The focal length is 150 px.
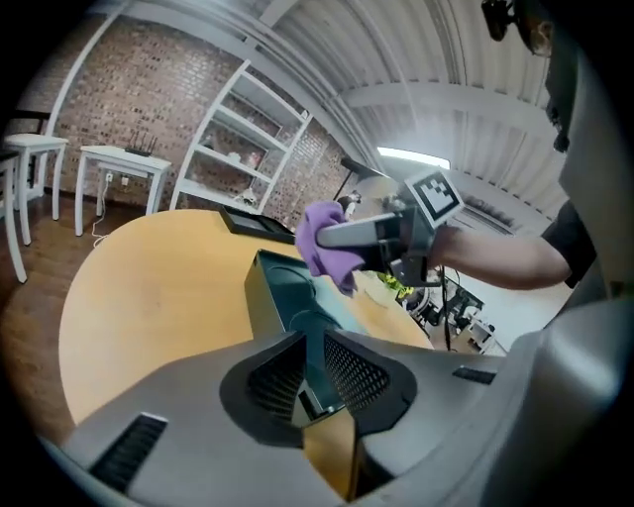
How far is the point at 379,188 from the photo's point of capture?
0.504 metres

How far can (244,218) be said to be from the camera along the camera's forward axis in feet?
2.159

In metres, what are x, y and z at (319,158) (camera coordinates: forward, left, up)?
(2.550, -0.040, 1.757)

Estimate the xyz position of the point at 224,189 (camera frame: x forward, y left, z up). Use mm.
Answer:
(1855, 1330, 899)

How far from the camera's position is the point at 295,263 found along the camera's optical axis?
0.291 m

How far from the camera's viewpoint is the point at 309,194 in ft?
9.309

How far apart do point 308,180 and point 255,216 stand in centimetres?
228.3

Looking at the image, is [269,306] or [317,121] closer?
[269,306]

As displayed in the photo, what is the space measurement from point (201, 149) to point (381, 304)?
5.939 ft

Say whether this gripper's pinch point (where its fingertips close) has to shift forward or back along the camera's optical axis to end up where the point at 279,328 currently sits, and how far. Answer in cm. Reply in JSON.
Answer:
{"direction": "forward", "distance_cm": 2.5}

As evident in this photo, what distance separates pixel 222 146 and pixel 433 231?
2.392 meters

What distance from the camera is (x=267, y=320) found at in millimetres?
156

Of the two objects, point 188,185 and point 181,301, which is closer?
point 181,301

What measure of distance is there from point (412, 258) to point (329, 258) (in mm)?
105

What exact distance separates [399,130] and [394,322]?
3117 millimetres

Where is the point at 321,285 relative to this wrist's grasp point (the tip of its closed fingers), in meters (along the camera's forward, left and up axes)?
(0.168, 0.000, -0.010)

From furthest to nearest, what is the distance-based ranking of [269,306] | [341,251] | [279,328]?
[341,251] → [269,306] → [279,328]

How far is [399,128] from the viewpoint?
1974mm

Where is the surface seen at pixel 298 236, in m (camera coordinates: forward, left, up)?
(0.212, 0.027, 0.023)

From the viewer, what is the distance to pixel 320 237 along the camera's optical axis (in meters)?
0.192

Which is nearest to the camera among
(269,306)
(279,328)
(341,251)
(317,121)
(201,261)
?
(279,328)

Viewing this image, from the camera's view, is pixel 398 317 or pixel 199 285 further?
pixel 398 317

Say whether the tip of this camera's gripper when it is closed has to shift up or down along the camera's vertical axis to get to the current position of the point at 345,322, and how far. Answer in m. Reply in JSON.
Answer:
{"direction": "down", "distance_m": 0.050}

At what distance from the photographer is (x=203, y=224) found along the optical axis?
1.324ft

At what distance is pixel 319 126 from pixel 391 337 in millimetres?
3077

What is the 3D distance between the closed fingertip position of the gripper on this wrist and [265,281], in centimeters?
10.5

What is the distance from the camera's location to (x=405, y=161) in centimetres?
263.6
